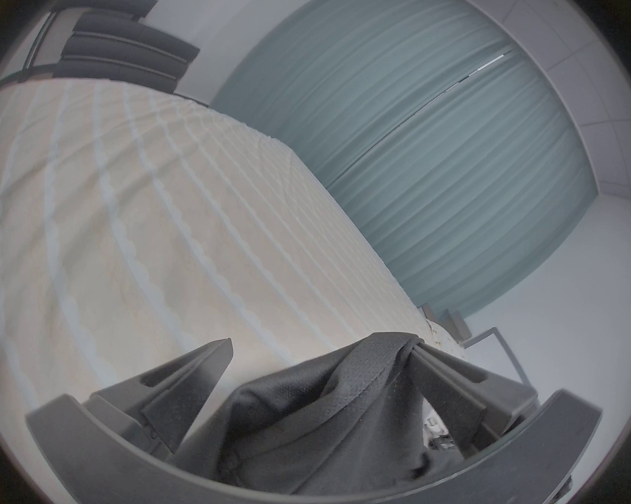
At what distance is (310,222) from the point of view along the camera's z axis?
0.535m

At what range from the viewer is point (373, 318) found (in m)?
0.472

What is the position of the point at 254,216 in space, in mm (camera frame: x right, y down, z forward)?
(-119, -71, 336)

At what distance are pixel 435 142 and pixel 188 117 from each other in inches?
57.83

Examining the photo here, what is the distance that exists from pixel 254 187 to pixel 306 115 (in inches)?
50.89

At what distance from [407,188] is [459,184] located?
41.3 cm

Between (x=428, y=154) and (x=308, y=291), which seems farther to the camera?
(x=428, y=154)

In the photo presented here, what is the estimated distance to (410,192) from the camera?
1.211 m

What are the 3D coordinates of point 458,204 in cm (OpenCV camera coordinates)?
(108.1, -36.1, 111.3)

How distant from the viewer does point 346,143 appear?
123.8 cm

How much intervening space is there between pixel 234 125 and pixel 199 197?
0.538 metres

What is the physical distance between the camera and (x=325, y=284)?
1.275 feet

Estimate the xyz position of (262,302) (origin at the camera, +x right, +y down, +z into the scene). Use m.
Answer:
(-0.072, 0.068, 0.231)

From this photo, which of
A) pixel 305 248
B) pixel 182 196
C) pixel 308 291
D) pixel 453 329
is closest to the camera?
pixel 182 196

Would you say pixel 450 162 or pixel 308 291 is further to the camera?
pixel 450 162

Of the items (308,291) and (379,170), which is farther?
(379,170)

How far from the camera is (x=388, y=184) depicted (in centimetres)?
124.3

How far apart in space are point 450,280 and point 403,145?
1157 mm

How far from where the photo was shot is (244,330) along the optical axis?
0.615 ft

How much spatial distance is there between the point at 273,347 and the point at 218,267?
122 mm

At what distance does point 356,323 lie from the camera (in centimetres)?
38.9

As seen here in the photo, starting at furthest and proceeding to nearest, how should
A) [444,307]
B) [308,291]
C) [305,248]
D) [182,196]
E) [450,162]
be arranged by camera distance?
[444,307] → [450,162] → [305,248] → [308,291] → [182,196]

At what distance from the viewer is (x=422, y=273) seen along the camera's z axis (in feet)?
4.455
